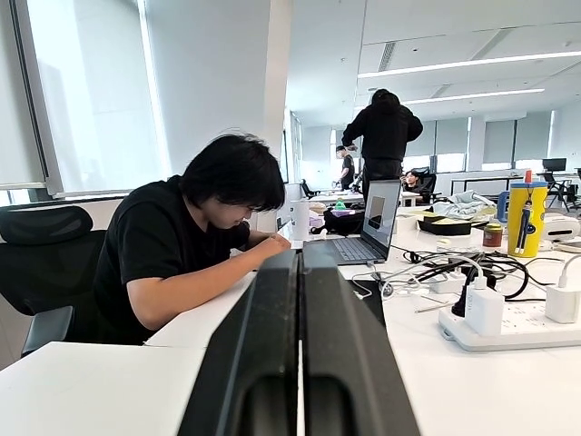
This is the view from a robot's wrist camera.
As for point (x=411, y=317) and point (x=182, y=268), the farther away is point (x=182, y=268).
The depth of point (x=130, y=223) is 617 millimeters.
The 3D distance between point (x=182, y=268) and point (x=130, y=223) comes to 150 millimeters.
The scene depth at point (x=554, y=401) is 285 millimeters.
